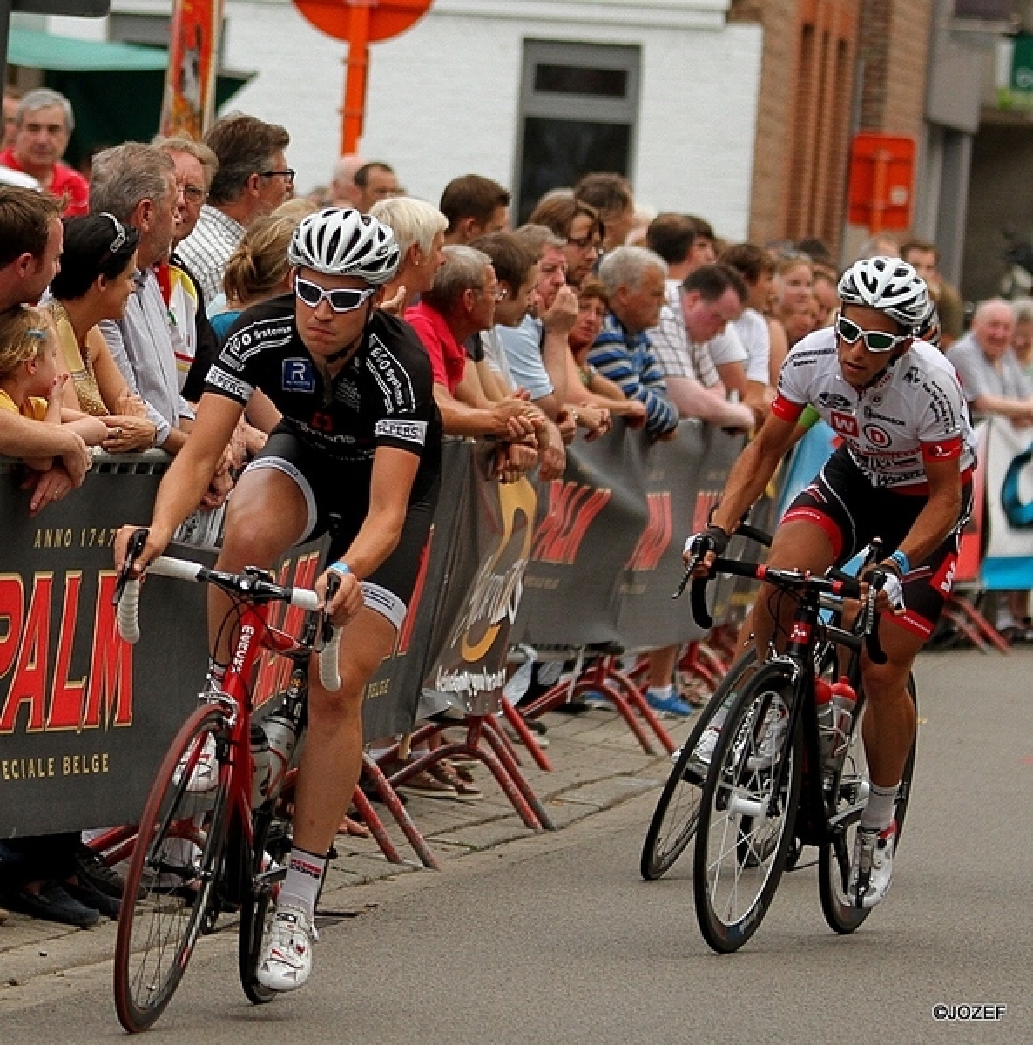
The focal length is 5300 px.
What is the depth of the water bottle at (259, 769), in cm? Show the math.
Endpoints: (256, 721), (259, 805)
Physical size ≈ 21.6 cm
Size in the image = √((259 − 256)² + (805 − 721)²) = 84 px
Depth = focal length × physical size / size in the image = 5300 × 21.6 / 84 = 1362.9 cm
